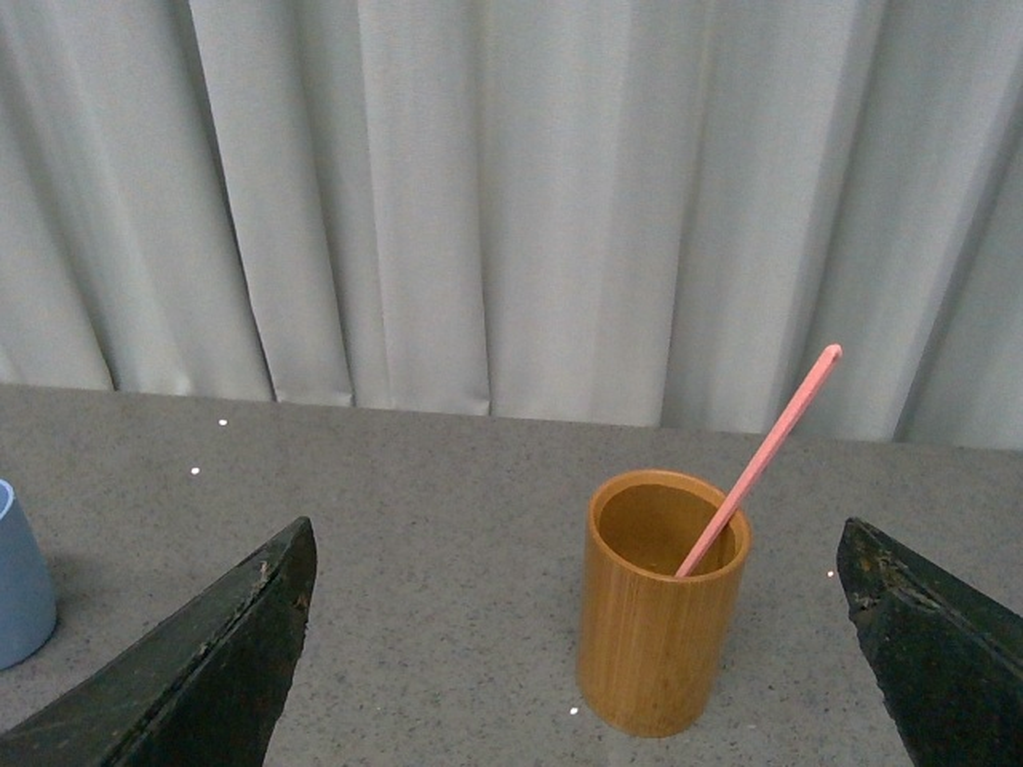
[request] Quick question, how long is the orange-brown wooden holder, in inches?
[reply] I make the orange-brown wooden holder about 6 in.
[request] What's the minimum gripper opening that fits around the orange-brown wooden holder, in inches?
[reply] 3 in wide.
[request] What's the depth to the orange-brown wooden holder, in inches?
[reply] Roughly 12 in.
